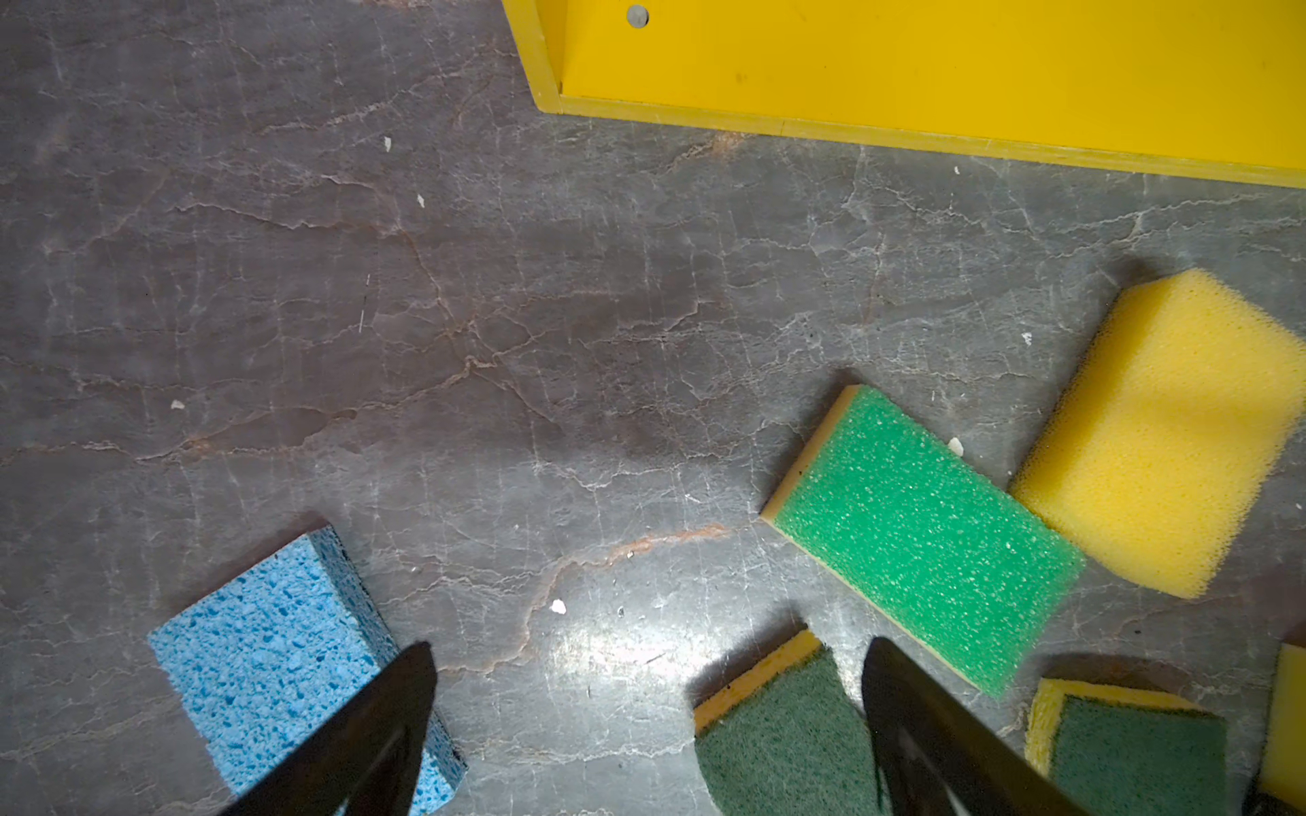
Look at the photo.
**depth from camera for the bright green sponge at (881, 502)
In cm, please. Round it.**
Roughly 19 cm from the viewpoint.

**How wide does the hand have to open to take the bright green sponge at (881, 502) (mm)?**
Approximately 66 mm.

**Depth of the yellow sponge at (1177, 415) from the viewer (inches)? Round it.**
Roughly 7 in from the viewpoint.

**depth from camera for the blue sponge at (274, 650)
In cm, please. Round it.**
Around 19 cm.

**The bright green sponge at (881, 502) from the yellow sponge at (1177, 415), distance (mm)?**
Just about 124 mm.

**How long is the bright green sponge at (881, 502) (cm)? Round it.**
I make the bright green sponge at (881, 502) about 12 cm.

